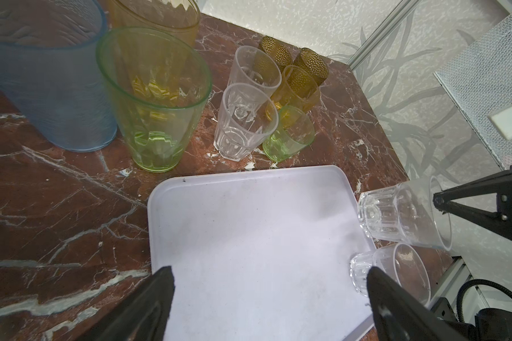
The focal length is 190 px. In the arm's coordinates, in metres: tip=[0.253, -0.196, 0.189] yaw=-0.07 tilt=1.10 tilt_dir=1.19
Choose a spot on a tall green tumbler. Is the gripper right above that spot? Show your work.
Tall green tumbler: at (156, 74)
Where the gripper would land: (196, 286)
Offset right in the picture ≈ -0.095 m
Offset up in the picture ≈ 0.178 m
Picture right, in the arm's axes = (cos(yaw), sin(yaw)) = (cos(-0.07), sin(-0.07)) = (0.998, -0.070)
Picture up, in the arm's axes = (-sin(yaw), cos(yaw)) = (0.070, 0.998)
Move = offset right * picture right + offset up * picture up = -0.095 * (0.998, -0.070) + 0.178 * (0.070, 0.998) = (-0.082, 0.184) m
New position = tip + move = (0.253, -0.196) + (-0.082, 0.184) = (0.171, -0.012) m
Length of the move = sqrt((-0.082)^2 + 0.184^2) = 0.201 m
Lined up (within 0.02 m)? 0.201 >= 0.02, so no
